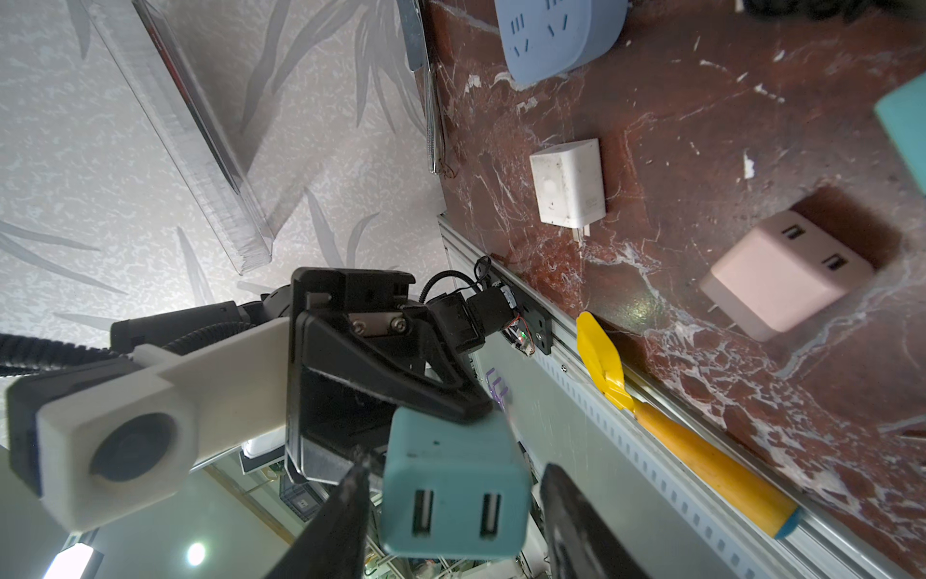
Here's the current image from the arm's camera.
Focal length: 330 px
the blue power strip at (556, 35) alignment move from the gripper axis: Right: 63mm, up: 131mm.
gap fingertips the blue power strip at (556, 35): 238mm.
